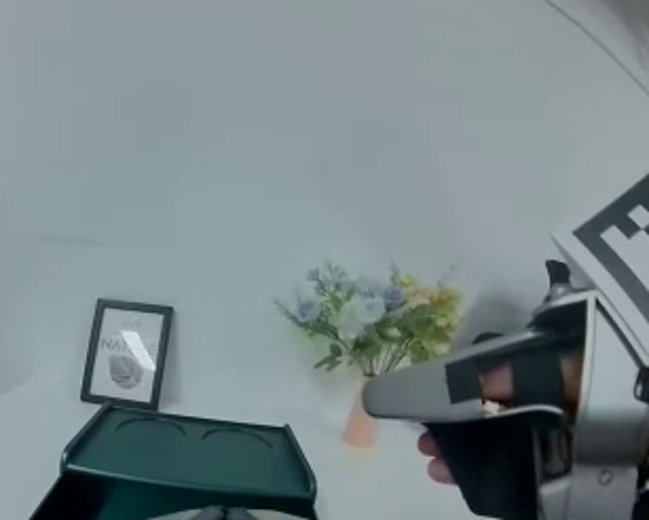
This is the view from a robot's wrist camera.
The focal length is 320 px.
i need the depth for the surface at (364, 400)
Report lengths in inches. Leave out the unit.
6.9
What margin of depth does the surface at (242, 68) have over the surface at (341, 328)? Report lengths in inches. Leave out the unit.
5.2
how far away is the surface at (242, 68) from the surface at (248, 406)
Report lengths in inches. Leave out the unit.
27.5
Could you estimate how far the surface at (248, 406) is from the camera? Report lengths in inches. Leave out the unit.
22.9
Compared with the surface at (436, 406), is the surface at (286, 335) closer to the camera? Answer yes or no.
No
